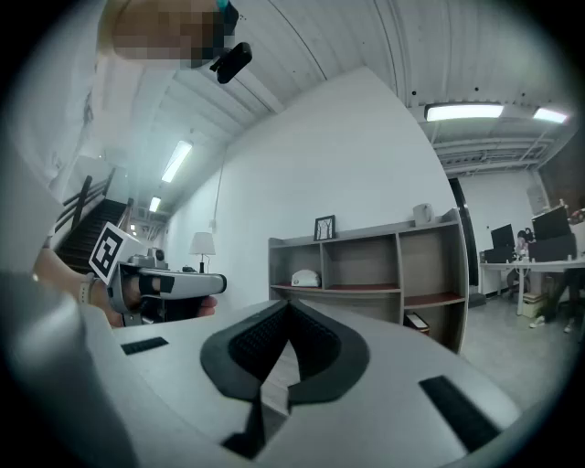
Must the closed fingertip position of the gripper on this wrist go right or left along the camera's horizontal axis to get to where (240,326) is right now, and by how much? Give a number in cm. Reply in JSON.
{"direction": "left", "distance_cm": 2.0}

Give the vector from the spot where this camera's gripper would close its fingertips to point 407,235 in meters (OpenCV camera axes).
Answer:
(0.478, -0.038, 0.366)

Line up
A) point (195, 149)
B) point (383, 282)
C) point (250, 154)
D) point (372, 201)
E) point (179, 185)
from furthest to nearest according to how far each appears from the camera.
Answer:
point (179, 185), point (195, 149), point (250, 154), point (372, 201), point (383, 282)

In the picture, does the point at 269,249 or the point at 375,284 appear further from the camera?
the point at 269,249

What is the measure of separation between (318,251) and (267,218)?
1.549 ft

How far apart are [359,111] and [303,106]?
0.619 meters

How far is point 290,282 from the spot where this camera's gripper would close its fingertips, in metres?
0.704

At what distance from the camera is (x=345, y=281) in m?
0.634

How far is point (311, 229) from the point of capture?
31.32 inches

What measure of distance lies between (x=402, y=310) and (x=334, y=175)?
75.9cm

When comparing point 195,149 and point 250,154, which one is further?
point 195,149

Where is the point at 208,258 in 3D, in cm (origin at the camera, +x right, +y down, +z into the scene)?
(-94.7, 30.0, 140.5)

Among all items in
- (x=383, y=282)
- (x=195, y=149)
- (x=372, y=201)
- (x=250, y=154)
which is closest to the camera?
(x=383, y=282)

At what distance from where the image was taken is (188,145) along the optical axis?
1540 mm

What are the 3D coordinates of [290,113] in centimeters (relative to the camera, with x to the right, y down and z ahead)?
(-2.6, -121.8, 116.9)

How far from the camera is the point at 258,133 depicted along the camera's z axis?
4.600 ft

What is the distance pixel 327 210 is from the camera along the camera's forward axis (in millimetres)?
763

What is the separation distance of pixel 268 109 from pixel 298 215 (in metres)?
1.604

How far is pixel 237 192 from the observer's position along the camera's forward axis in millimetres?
1323

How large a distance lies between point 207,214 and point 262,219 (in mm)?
1093

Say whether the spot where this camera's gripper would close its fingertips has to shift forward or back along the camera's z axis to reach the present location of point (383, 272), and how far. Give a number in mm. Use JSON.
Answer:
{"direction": "forward", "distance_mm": 444}

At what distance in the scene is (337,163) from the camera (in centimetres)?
78.1

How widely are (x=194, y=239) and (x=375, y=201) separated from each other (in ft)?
4.052

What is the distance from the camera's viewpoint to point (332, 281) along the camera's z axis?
0.644 meters

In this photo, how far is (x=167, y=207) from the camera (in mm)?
3067

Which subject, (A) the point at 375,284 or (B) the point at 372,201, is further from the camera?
(B) the point at 372,201

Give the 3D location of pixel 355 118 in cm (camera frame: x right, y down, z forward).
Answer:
(44.1, -80.3, 76.4)
